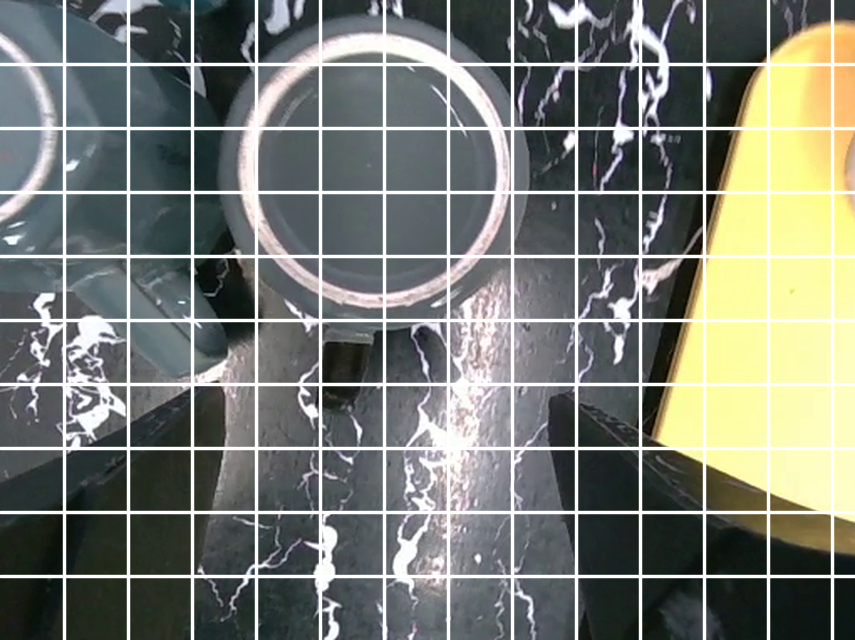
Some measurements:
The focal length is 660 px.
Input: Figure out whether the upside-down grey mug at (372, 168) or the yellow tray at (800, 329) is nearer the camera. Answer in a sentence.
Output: Checking the yellow tray at (800, 329) against the upside-down grey mug at (372, 168), the one with less depth is the upside-down grey mug.
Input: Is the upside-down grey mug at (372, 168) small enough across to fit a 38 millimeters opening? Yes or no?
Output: No.
